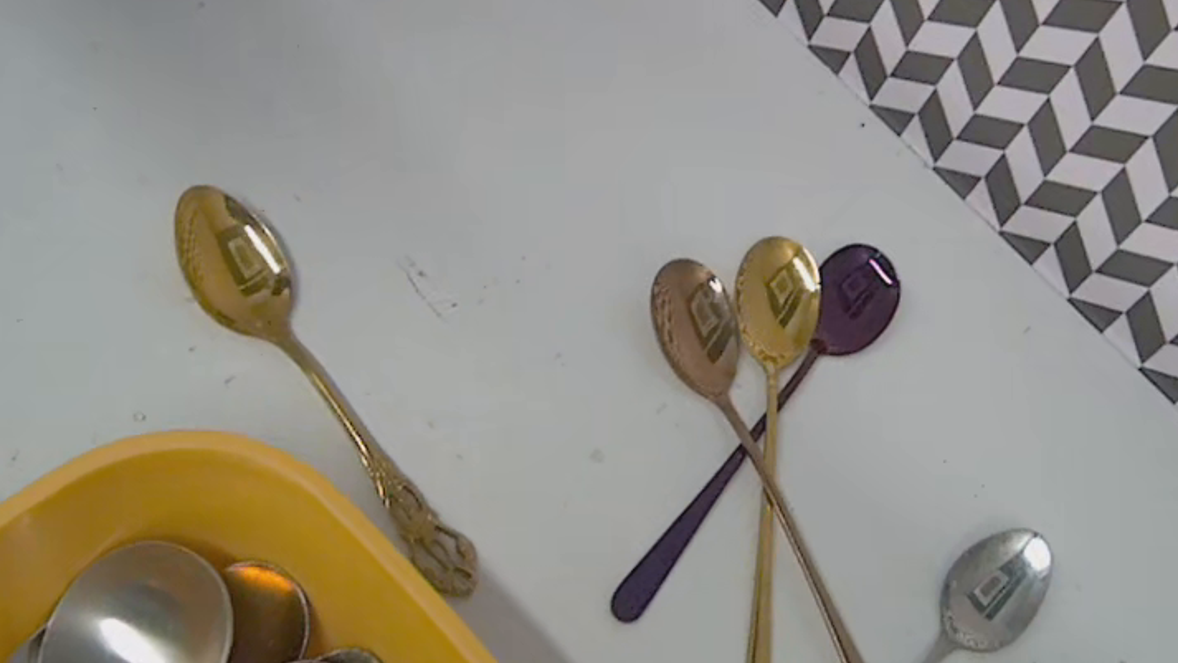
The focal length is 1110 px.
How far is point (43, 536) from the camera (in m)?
0.30
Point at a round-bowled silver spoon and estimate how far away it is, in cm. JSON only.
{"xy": [1000, 572], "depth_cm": 46.1}
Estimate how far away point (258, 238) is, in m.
0.42
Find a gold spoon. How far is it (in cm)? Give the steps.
Pixel: (240, 276)
Endpoints: (184, 192), (466, 594)
Span in pixels = sqrt((466 - 184)^2 + (594 - 192)^2) = 491 px
Real span ≈ 17.7 cm
Depth = focal length * real span / span in pixels = 1110 * 17.7 / 491 = 40.0 cm
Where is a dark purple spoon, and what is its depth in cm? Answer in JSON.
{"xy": [856, 276], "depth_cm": 53.3}
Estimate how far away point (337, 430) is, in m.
0.40
